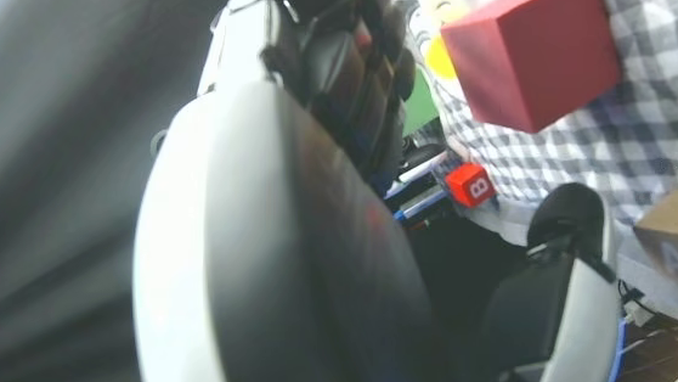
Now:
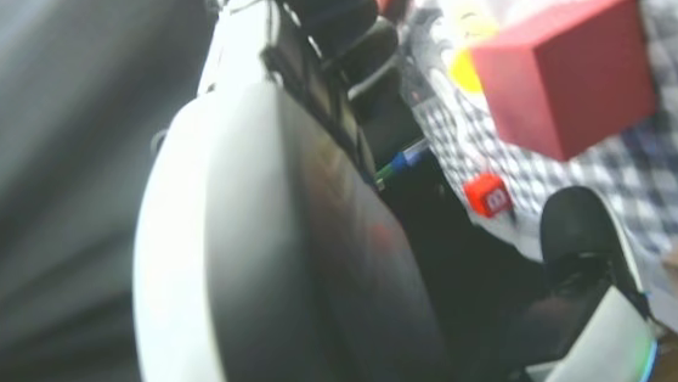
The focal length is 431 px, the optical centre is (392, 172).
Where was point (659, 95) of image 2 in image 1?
[623, 67]
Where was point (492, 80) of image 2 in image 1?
[464, 58]
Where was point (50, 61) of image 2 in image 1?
[26, 66]
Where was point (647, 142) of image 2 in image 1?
[614, 115]
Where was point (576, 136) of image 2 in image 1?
[545, 107]
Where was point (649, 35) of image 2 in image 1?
[610, 9]
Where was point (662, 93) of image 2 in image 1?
[626, 64]
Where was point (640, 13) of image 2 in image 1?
out of view
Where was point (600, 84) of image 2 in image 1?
[566, 55]
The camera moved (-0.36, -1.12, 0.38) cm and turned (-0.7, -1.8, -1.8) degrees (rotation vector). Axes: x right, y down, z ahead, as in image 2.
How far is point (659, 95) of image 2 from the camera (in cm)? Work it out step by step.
Match in image 1: (623, 67)
Lens distortion: too large to triangulate
Estimated depth ≈ 15.1 cm
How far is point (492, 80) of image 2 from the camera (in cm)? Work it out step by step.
Match in image 1: (464, 58)
Lens distortion: small
Corrected for the turn = (464, 58) rotated by (0.7, 1.8, 1.8) degrees = (482, 54)
Parallax in y = 54 - 80 = -26 px
Pixels from centre = 54 - 172 = -118 px
Depth = (focal length * move down - pixels from centre * move ahead) / parallax = (431 * (-1.12) - (-118) * 0.38) / (-26) = (-482.72 - (-44.84)) / (-26) = -437.88 / (-26) = 16.8 cm
